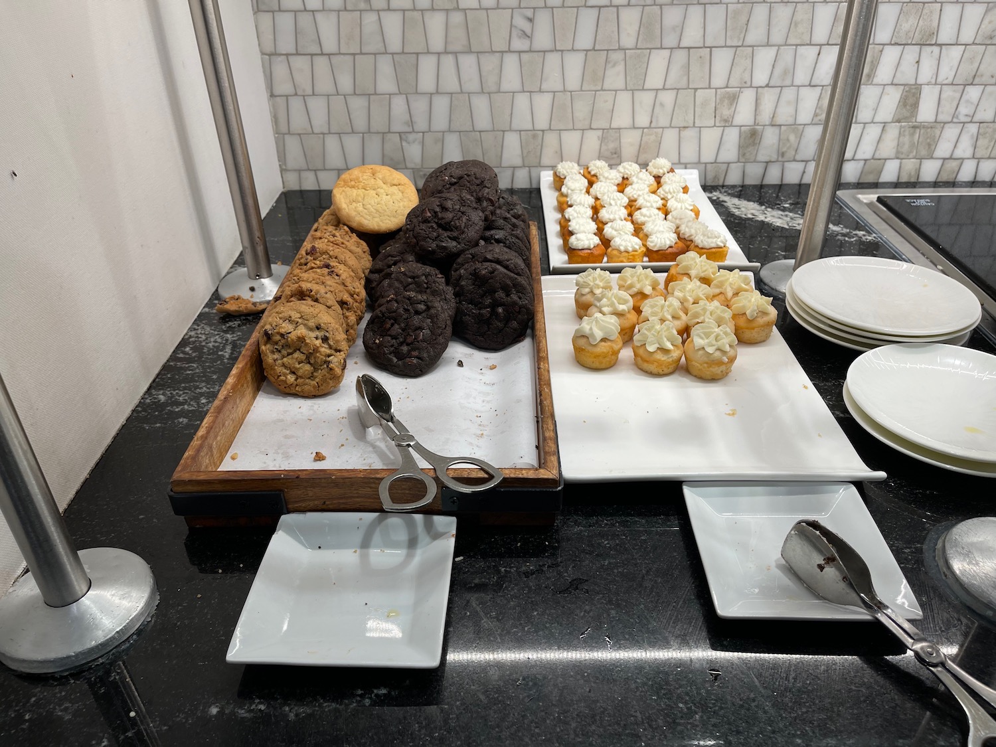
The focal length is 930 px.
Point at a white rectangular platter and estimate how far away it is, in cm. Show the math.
Pixel: (689, 415)
Edge pixels: (552, 388), (884, 472)
Size in pixels = sqrt((884 - 552)**2 + (472 - 388)**2) = 342 px
Physical size ~ 30.8 cm
Depth = focal length * physical size / size in pixels = 930 * 30.8 / 342 = 83.8 cm
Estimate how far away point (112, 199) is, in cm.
87.2
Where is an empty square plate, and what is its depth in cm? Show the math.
Pixel: (758, 548)
Edge pixels: (692, 526), (906, 580)
Size in pixels = sqrt((906 - 692)**2 + (580 - 526)**2) = 221 px
Physical size ~ 16.7 cm
Depth = focal length * physical size / size in pixels = 930 * 16.7 / 221 = 70.3 cm
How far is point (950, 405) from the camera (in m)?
0.823
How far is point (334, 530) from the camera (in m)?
0.715
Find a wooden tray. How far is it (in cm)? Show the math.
Pixel: (352, 485)
Edge pixels: (172, 476), (555, 446)
Size in pixels = sqrt((555 - 172)**2 + (476 - 446)**2) = 384 px
Physical size ~ 29.9 cm
Depth = focal length * physical size / size in pixels = 930 * 29.9 / 384 = 72.4 cm
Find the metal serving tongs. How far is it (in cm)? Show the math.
Pixel: (404, 445)
Edge pixels: (356, 396), (475, 492)
Size in pixels = sqrt((475 - 356)**2 + (492 - 396)**2) = 153 px
Physical size ~ 12.9 cm
Depth = focal length * physical size / size in pixels = 930 * 12.9 / 153 = 78.4 cm
